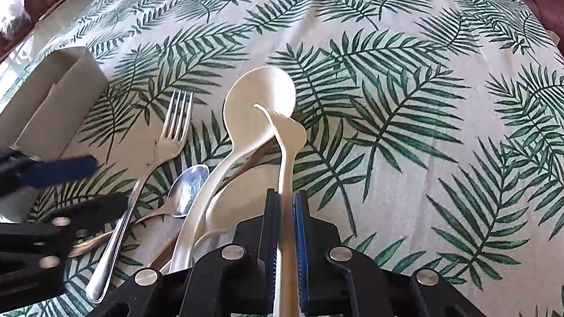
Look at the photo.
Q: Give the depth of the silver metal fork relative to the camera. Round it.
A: 21 centimetres
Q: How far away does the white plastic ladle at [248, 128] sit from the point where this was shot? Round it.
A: 19 centimetres
